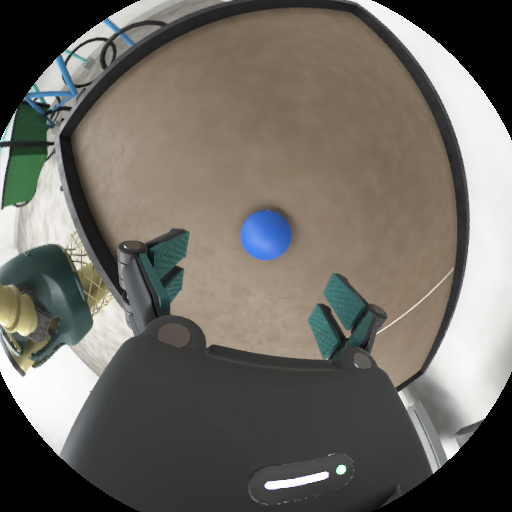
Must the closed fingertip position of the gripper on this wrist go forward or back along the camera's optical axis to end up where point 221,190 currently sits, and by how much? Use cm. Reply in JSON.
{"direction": "forward", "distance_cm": 15.3}

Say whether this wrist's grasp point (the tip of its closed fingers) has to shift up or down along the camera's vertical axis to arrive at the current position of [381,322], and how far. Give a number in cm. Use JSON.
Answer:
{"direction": "down", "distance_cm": 1.8}

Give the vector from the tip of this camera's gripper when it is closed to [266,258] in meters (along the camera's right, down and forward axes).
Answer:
(0.019, -0.016, 0.175)

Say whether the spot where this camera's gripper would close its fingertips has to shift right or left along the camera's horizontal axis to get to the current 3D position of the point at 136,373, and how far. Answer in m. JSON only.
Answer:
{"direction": "left", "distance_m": 0.021}

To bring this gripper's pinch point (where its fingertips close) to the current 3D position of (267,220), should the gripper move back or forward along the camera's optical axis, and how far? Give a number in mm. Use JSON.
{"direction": "forward", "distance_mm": 142}

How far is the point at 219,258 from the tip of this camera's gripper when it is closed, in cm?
21.0

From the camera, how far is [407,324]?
0.417m

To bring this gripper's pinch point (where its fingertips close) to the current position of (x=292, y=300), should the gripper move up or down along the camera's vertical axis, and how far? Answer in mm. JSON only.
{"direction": "down", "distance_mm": 78}

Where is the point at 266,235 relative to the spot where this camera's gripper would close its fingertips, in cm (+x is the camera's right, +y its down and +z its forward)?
(1.7, -5.3, 14.3)

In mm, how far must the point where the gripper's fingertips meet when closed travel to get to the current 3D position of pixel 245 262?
201

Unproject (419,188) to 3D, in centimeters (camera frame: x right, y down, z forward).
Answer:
(41.4, -17.1, 26.0)

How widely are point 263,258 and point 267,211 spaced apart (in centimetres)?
8.3

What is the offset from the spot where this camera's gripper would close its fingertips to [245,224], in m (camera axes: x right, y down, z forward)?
(-0.018, -0.074, 0.156)

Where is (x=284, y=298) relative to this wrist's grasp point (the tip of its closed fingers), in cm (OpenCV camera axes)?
(6.2, 7.2, 22.9)

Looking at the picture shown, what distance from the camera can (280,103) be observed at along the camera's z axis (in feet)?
0.722

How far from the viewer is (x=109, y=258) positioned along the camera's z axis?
308 millimetres

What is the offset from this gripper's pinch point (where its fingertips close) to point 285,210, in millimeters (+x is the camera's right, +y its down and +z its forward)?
(53, -102, 165)

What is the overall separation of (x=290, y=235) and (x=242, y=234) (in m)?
0.084

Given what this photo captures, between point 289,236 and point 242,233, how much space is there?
82 millimetres

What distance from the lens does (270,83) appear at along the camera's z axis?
202mm
